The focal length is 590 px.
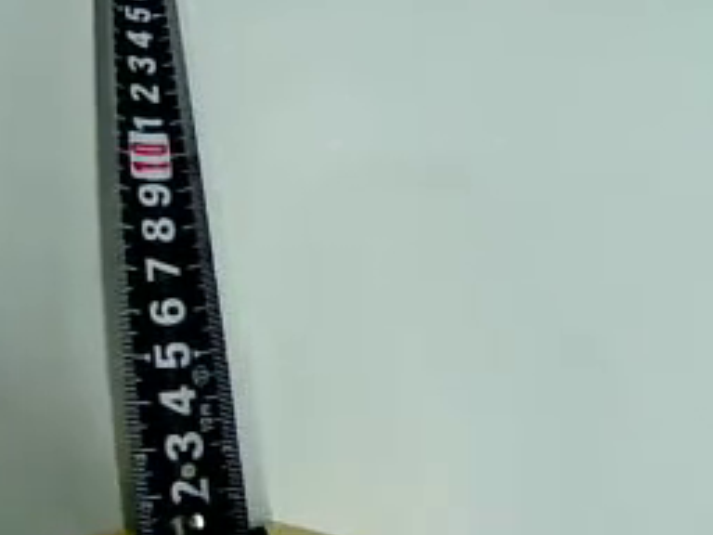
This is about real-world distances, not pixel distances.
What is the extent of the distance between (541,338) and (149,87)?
12.4cm

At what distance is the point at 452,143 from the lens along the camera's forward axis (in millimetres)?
169

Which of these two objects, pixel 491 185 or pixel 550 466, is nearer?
pixel 550 466

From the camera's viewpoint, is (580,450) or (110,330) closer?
(110,330)

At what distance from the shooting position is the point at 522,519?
0.460 feet

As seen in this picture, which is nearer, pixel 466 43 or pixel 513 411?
pixel 513 411

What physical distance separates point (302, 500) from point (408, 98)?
11.4 centimetres

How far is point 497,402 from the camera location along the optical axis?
148 mm

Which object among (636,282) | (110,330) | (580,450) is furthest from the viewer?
(636,282)

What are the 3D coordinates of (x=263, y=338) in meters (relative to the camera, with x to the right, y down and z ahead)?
(-0.022, 0.017, 0.138)

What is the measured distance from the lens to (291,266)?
14.5cm

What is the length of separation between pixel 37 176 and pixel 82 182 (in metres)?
0.013

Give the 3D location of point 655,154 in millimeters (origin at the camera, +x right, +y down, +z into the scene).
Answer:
(111, -38, 192)

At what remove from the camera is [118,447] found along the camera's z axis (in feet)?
0.399

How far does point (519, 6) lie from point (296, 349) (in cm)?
14.9

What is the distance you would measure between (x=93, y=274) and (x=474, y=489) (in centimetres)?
10.9

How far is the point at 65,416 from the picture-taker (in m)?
0.120

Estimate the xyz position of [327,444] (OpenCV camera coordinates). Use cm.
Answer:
(-0.5, 4.1, 13.4)

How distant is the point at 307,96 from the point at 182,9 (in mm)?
49

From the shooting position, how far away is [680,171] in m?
0.194

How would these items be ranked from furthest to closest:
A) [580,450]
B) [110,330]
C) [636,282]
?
[636,282], [580,450], [110,330]

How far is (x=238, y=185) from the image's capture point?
0.488 feet

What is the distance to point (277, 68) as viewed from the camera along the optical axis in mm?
164
